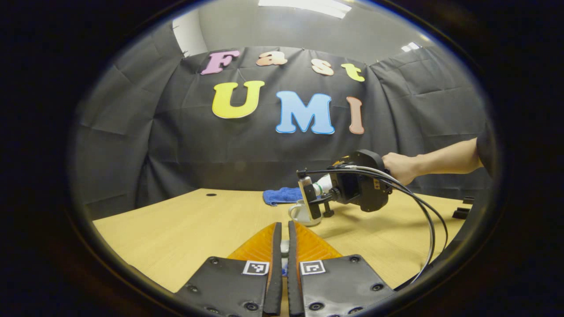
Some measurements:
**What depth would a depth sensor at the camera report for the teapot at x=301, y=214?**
~13.6 in

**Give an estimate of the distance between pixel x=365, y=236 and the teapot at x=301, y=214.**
~7.2 in

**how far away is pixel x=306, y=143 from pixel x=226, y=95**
~24.1 in

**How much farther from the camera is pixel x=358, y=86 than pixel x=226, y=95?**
~5.1 in

